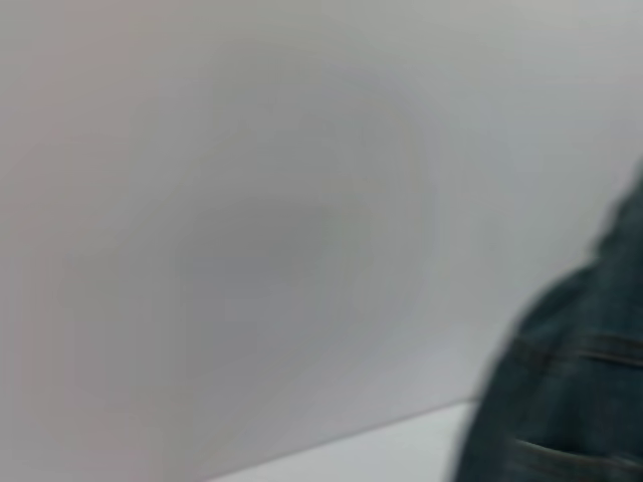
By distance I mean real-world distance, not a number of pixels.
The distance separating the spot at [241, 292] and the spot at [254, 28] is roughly 174 mm.
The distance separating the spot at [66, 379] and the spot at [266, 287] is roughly 145 mm.
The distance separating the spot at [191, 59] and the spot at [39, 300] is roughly 160 mm.
